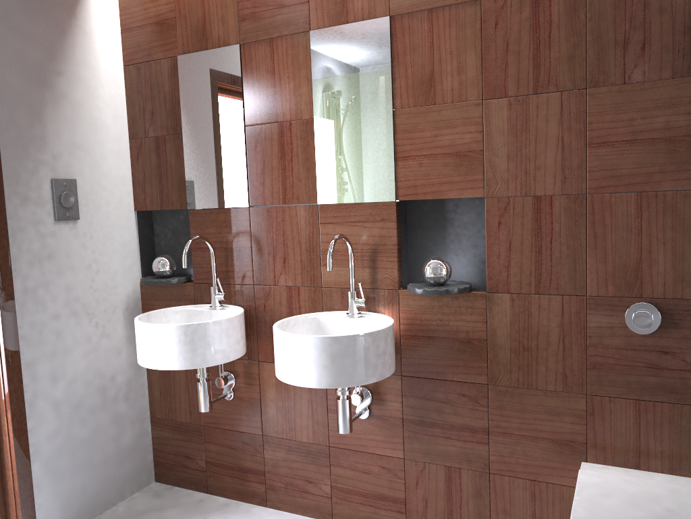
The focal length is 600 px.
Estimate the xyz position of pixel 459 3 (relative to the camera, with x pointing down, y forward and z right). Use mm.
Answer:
(-836, 1958, 374)

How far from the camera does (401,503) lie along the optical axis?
2250 millimetres

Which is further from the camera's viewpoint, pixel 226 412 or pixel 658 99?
pixel 226 412

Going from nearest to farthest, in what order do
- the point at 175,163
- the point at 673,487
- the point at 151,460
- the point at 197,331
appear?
the point at 673,487
the point at 197,331
the point at 175,163
the point at 151,460

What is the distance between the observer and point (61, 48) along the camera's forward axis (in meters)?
2.35

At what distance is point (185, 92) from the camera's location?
2486mm

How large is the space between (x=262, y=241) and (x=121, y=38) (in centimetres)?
112

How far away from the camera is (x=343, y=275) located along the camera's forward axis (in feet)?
7.39

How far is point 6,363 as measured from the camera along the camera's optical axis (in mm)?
2154

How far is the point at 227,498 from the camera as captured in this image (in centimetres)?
263

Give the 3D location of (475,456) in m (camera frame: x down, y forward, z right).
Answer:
(0.69, 2.10, 0.46)

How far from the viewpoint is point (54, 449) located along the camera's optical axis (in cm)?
233

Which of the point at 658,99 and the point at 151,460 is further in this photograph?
the point at 151,460

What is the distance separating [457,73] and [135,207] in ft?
5.05

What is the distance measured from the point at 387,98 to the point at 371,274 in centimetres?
63

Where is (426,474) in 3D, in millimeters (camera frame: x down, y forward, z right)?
(784, 2191, 295)

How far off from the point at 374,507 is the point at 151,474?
113cm

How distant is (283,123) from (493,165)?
0.83 m

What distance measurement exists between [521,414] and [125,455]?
68.2 inches

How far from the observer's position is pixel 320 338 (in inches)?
73.0

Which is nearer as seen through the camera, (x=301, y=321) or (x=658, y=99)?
(x=658, y=99)

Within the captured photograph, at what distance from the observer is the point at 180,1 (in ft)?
8.05

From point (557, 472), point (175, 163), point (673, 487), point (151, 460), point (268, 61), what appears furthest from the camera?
point (151, 460)
